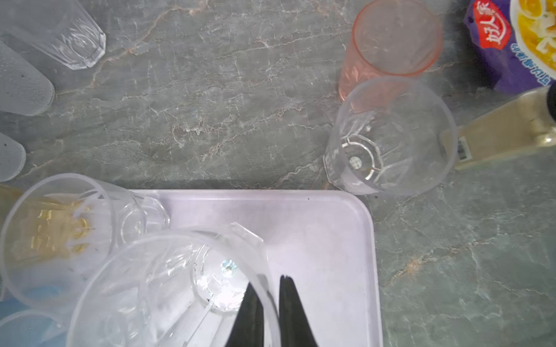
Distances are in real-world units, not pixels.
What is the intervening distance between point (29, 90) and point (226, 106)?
0.247 meters

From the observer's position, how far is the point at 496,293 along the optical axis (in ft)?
0.699

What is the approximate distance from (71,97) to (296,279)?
35.2 cm

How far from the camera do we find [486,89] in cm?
25.2

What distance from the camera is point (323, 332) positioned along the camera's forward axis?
204 millimetres

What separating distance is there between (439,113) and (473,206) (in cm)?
13.6

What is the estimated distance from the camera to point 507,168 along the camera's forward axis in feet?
0.772

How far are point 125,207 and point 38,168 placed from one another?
0.198 meters

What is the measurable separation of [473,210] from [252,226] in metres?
0.236

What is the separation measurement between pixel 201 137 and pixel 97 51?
0.187 metres

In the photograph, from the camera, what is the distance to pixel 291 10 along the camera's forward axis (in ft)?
0.901

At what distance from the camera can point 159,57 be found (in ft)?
0.868

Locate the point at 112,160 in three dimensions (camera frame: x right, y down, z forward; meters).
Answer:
(-0.201, -0.015, 0.240)

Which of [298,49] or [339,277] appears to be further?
[298,49]

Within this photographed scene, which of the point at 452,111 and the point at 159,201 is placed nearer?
the point at 159,201

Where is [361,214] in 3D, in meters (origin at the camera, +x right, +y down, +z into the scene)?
(0.086, 0.040, 0.219)

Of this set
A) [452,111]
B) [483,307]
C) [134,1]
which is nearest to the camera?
[483,307]

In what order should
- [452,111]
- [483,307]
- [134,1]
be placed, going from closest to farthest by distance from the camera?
[483,307] → [452,111] → [134,1]

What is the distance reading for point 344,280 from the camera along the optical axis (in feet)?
0.697

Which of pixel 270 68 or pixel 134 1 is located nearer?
pixel 270 68

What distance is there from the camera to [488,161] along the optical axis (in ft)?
0.649

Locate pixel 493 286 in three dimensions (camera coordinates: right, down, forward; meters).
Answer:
(0.212, 0.104, 0.214)

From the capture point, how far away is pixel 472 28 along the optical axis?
0.245 m
